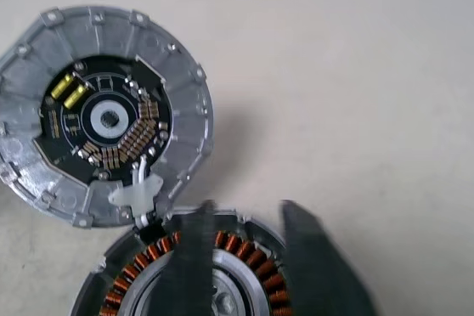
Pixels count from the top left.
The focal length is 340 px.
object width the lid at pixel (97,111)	7.3 centimetres
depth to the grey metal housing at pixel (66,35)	11.2 centimetres
